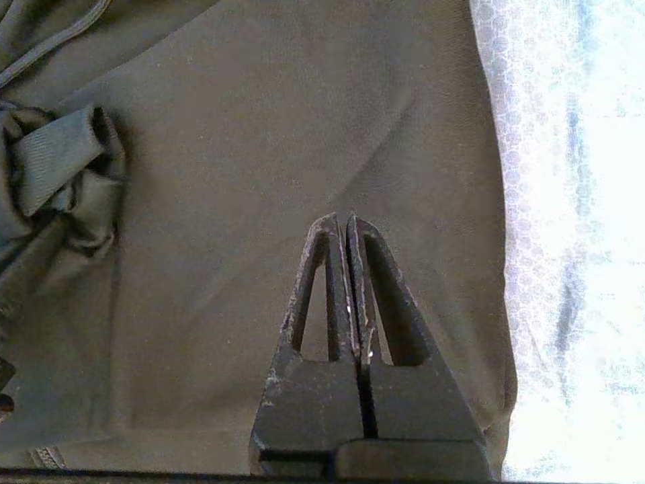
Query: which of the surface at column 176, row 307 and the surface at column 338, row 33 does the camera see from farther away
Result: The surface at column 176, row 307
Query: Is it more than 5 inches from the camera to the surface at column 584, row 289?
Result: Yes
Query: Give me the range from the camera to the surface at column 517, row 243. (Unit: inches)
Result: 8.0 inches
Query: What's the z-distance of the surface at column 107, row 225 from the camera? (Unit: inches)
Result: 8.9 inches
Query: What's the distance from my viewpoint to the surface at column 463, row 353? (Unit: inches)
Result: 8.4 inches
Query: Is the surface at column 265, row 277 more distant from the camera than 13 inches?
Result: No
